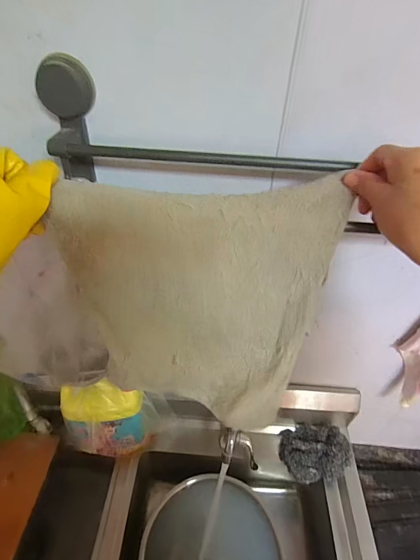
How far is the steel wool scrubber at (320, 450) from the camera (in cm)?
72.5
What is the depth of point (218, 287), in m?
0.402
